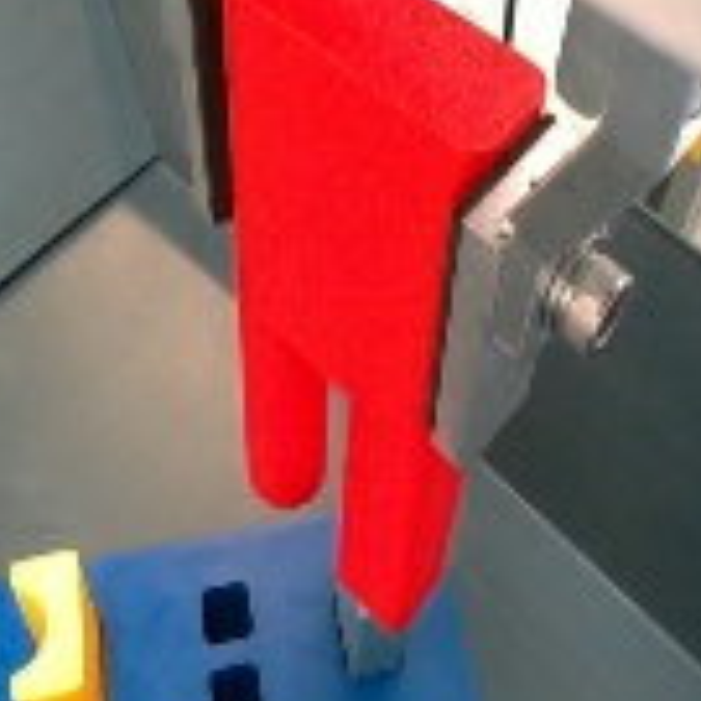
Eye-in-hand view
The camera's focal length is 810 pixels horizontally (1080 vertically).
depth at the surface at 407,568:
168 millimetres
depth at the surface at 236,80:
133 millimetres
depth at the surface at 205,620:
405 millimetres
